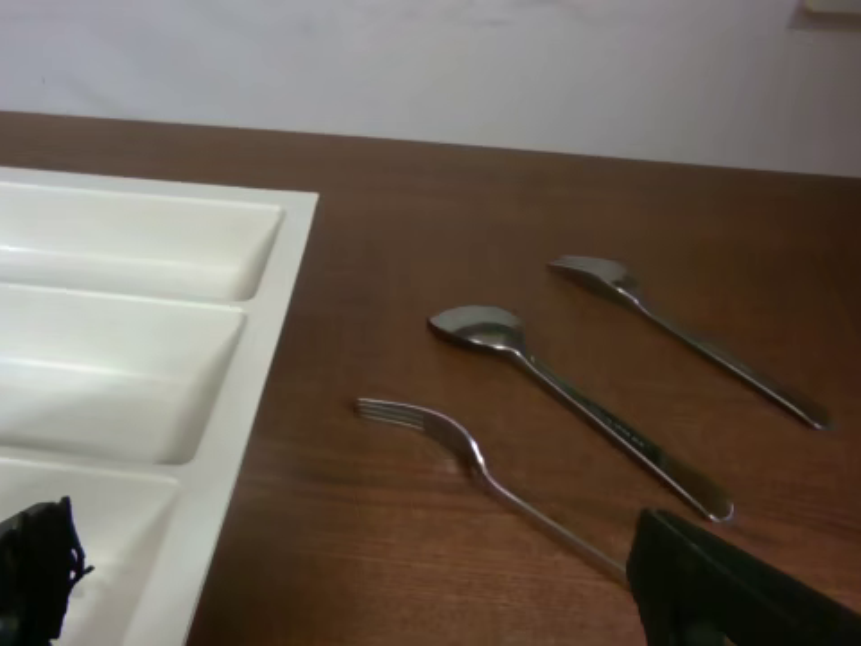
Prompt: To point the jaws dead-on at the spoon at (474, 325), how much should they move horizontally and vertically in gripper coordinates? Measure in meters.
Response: right: 0.075 m / down: 0.079 m

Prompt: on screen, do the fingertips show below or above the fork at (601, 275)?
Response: below

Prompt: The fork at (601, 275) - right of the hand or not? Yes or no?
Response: yes

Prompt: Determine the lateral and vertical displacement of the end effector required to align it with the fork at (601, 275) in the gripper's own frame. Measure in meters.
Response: right: 0.172 m / down: 0.066 m

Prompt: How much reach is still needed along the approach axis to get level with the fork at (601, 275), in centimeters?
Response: 30.5 cm

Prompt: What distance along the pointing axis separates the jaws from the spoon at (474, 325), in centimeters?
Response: 25.1 cm

